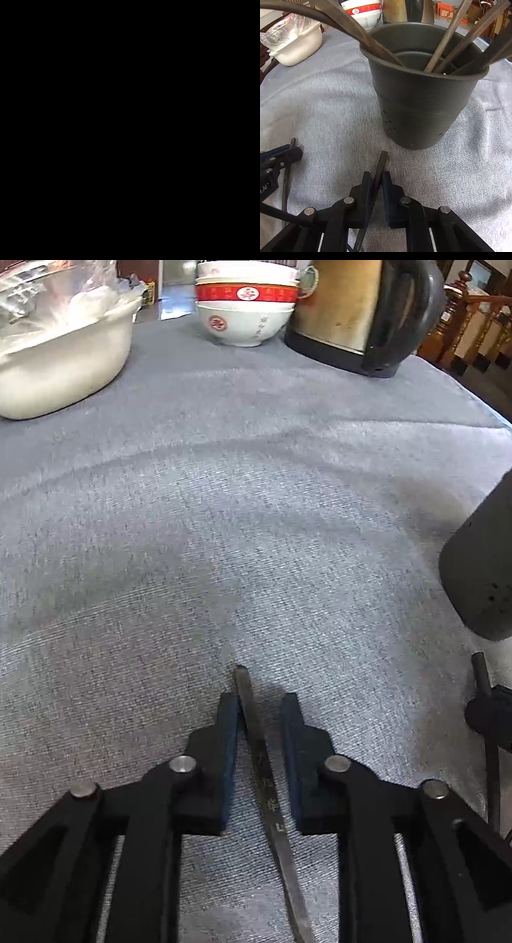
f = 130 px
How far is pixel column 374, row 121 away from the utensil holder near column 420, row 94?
Around 101 mm.

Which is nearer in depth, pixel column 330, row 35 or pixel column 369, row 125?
Pixel column 369, row 125.

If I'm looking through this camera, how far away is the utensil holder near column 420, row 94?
Around 60 mm.

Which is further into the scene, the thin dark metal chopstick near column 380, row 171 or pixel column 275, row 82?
Pixel column 275, row 82.

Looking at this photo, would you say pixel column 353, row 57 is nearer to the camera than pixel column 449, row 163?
No.

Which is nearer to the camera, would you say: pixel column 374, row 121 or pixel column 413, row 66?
Pixel column 413, row 66.

